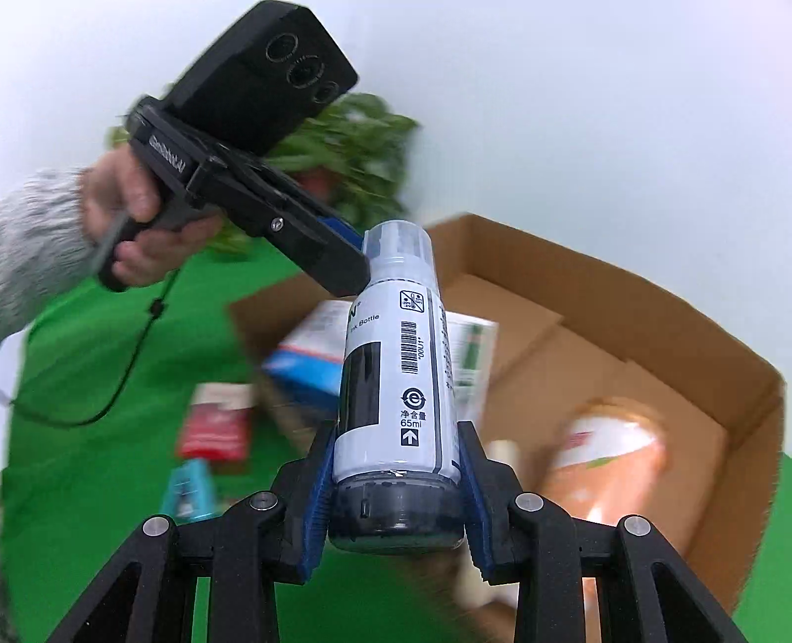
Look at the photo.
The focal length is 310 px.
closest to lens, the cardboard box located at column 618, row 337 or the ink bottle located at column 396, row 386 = the ink bottle
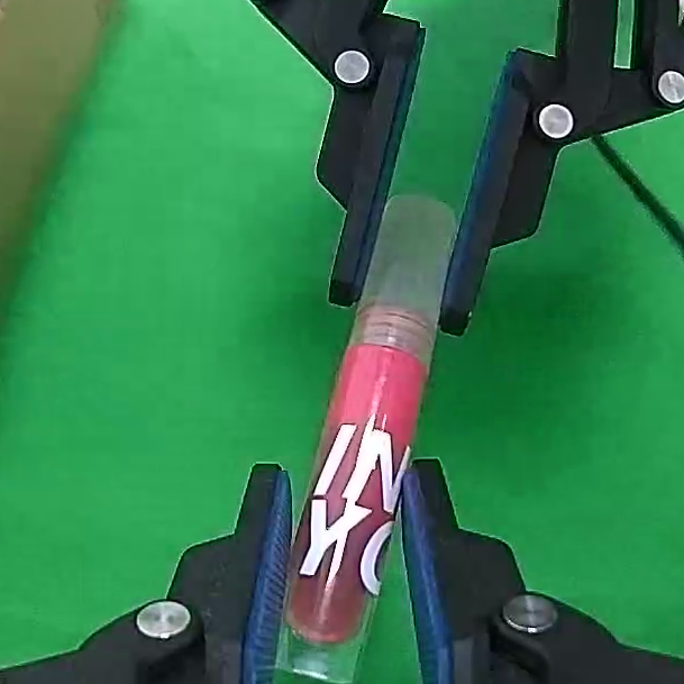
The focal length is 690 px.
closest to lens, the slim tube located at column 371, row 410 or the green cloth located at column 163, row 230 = the slim tube
